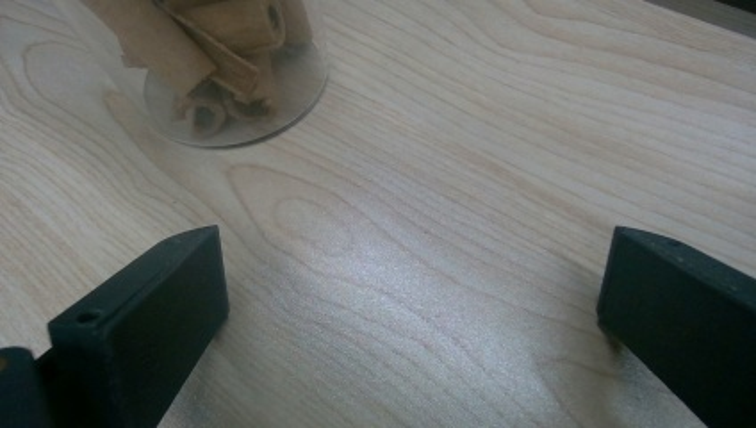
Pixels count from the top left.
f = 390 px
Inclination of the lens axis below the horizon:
63°
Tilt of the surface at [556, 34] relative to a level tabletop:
0°
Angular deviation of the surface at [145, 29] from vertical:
24°
